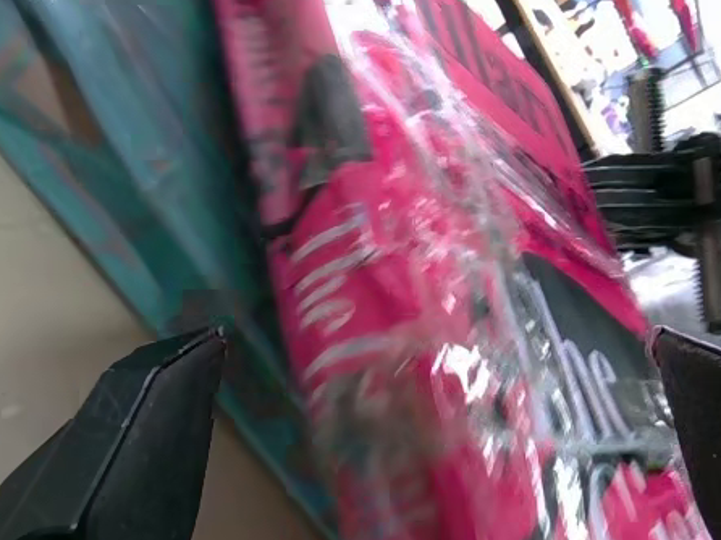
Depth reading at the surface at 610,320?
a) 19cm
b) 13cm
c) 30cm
a) 19cm
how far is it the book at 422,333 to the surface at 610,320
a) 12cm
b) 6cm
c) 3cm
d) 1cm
a) 12cm
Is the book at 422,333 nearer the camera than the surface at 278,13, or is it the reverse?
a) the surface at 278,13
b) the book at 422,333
b) the book at 422,333
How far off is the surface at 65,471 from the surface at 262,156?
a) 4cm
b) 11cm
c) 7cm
c) 7cm
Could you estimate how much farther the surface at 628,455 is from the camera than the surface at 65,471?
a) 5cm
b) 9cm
b) 9cm
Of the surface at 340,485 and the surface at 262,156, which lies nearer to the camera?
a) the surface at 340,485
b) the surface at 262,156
a) the surface at 340,485
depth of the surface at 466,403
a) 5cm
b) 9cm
b) 9cm
